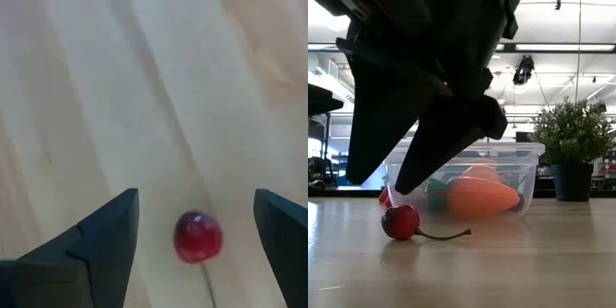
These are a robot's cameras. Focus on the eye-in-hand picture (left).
**Question:** How long is a straight line from the fingertips to the cherry near (198, 237)?
[A] 9.5 cm
[B] 2.0 cm
[C] 4.4 cm
[D] 0.9 cm
**Answer:** [B]

